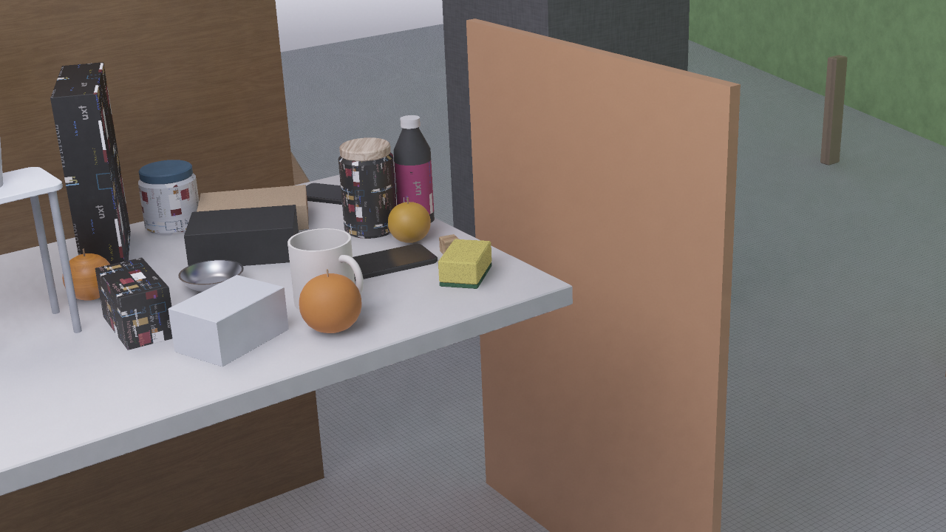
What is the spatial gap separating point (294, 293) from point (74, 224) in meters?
0.345

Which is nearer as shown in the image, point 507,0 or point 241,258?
point 241,258

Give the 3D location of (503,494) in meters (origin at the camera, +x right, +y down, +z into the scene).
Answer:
(0.065, 0.482, 2.559)

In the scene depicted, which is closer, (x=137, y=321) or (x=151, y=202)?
(x=137, y=321)

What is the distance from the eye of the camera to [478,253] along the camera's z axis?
168.5 centimetres

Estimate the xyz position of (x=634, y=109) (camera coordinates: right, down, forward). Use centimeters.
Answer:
(25.2, -24.4, 189.8)

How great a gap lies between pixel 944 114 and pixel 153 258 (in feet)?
11.946

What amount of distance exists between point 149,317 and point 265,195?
454 mm

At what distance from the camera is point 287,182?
2.388m

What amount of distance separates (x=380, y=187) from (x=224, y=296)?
385 millimetres

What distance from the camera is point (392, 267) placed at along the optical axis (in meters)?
1.732

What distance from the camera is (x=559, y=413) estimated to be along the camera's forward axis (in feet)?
7.545

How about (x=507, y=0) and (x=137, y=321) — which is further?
(x=507, y=0)

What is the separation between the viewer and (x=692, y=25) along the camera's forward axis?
6.460 m

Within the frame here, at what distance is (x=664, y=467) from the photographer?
206.6cm

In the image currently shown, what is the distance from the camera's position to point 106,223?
1719mm

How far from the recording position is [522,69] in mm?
2122
